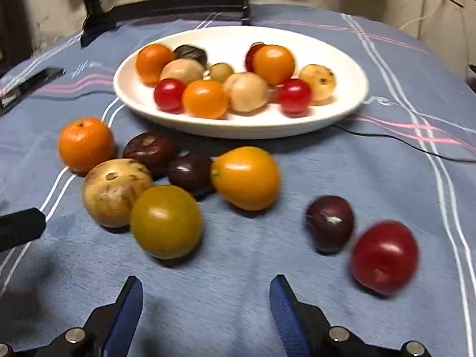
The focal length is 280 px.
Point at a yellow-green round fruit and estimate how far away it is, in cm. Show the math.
Position in the image: (165, 219)
Opposite edges: (166, 185), (166, 259)
Size in the image = 259 - 185 = 74 px
Actual size ≈ 3.8 cm
Distance from the camera = focal length · actual size / size in the image = 280 · 3.8 / 74 = 14.4 cm
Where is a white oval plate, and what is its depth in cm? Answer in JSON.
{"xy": [227, 44], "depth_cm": 31.8}
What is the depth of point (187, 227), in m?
0.13
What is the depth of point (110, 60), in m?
0.35
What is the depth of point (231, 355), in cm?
11.5
